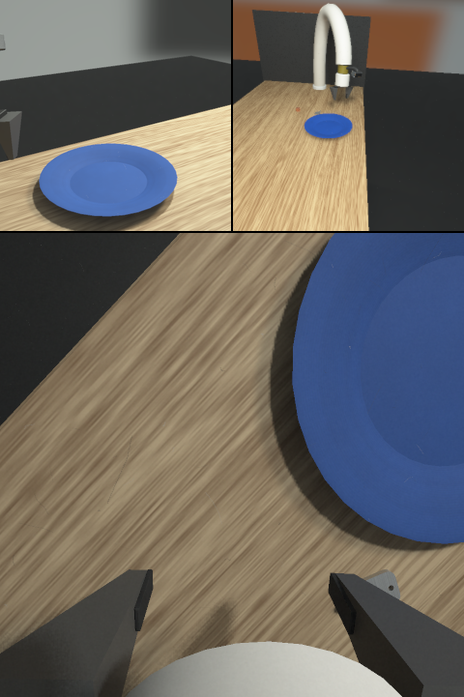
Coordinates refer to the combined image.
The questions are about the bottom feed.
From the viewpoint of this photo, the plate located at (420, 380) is 21 cm away.
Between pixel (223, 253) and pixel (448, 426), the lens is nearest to pixel (223, 253).
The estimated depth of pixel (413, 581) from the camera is 24 cm.
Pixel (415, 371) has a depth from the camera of 21 cm.
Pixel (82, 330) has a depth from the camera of 99 cm.
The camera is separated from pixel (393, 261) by 19 cm.
